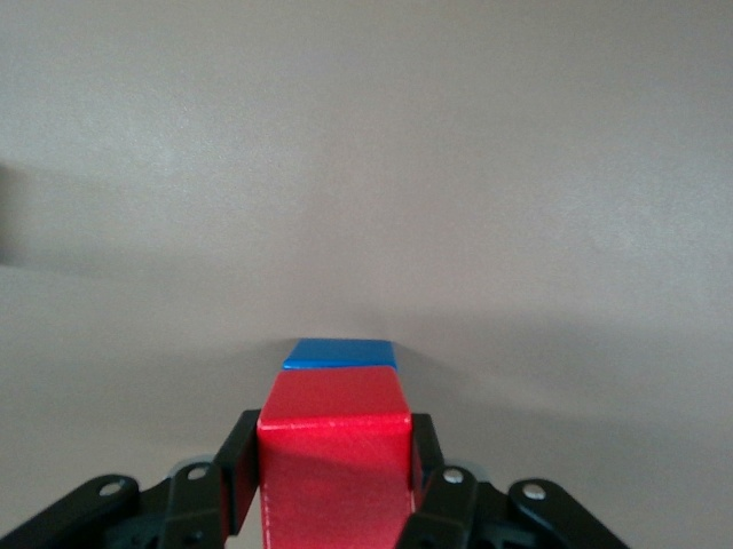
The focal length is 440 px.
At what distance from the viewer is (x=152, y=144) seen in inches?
9.02

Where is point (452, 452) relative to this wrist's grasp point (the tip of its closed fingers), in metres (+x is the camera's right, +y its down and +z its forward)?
(0.056, 0.036, 0.075)

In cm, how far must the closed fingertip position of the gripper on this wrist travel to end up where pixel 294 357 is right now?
4.8

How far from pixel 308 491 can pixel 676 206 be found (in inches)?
8.93

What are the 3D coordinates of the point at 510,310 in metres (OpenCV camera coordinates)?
(0.074, 0.018, 0.234)

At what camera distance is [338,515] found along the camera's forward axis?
141 millimetres

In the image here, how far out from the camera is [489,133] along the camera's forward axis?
8.97 inches

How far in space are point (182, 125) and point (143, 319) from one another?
0.343 ft

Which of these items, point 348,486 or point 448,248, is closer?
point 348,486

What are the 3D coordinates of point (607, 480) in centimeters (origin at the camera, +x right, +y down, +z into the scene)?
(13.0, 11.2, 23.9)

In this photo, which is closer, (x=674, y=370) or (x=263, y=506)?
(x=263, y=506)

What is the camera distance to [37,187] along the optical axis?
0.23 m

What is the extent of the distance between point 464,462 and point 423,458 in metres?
0.13

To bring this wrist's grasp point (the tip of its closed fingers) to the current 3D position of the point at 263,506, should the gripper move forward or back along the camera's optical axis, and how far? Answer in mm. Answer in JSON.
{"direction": "back", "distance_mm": 25}

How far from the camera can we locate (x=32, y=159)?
0.23 metres

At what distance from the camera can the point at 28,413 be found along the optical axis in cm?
23.9

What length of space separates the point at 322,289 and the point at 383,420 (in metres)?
0.11

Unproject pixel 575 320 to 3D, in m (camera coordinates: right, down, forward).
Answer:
(0.109, 0.024, 0.234)

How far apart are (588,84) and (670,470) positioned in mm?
212

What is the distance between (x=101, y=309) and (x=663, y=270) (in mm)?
299

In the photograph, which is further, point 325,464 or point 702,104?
point 702,104

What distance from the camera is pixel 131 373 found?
0.24 metres

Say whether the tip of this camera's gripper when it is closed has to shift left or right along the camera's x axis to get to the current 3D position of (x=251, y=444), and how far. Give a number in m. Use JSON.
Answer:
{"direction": "left", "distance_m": 0.026}

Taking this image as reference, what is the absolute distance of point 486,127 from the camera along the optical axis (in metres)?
0.23

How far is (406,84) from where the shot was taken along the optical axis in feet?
0.74
